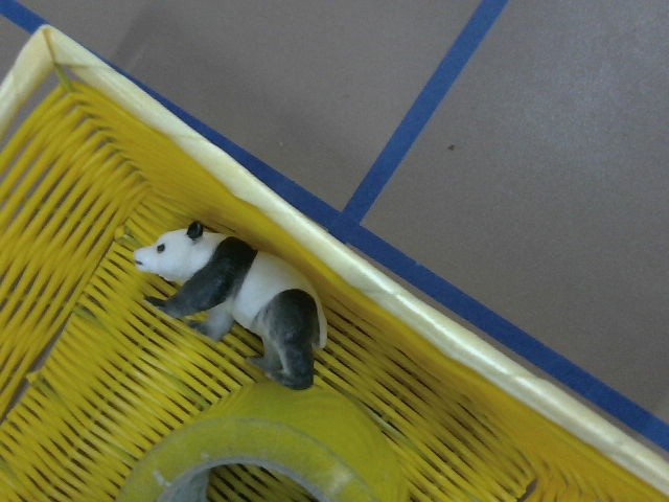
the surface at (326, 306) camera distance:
21.7 cm.
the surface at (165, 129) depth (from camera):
16.6 cm.
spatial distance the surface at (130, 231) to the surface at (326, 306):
10.0 cm.
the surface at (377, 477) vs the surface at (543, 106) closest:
The surface at (377, 477).
